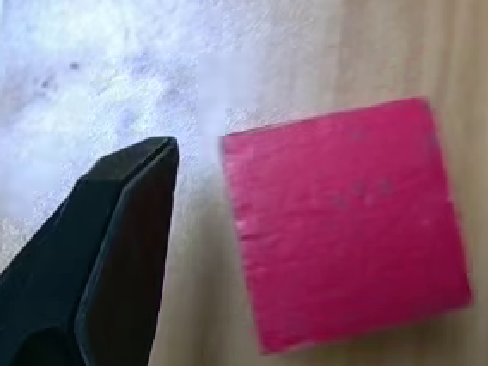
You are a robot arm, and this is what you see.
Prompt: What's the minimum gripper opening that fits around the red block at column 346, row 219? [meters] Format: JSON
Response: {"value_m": 0.038}

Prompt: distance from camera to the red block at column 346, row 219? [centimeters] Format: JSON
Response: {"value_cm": 11.6}

